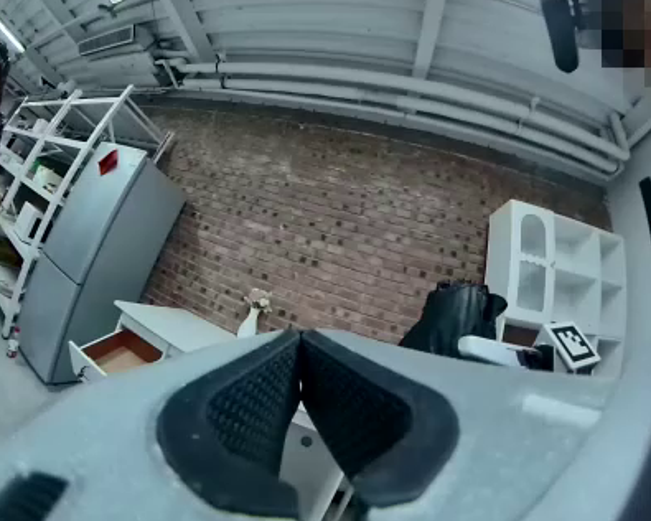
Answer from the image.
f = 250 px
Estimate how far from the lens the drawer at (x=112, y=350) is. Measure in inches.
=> 38
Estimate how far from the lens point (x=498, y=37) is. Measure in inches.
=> 42
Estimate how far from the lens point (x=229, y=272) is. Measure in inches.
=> 62
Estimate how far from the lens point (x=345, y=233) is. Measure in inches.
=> 63
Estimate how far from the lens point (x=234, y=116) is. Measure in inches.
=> 74
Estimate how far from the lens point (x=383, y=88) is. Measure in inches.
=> 60
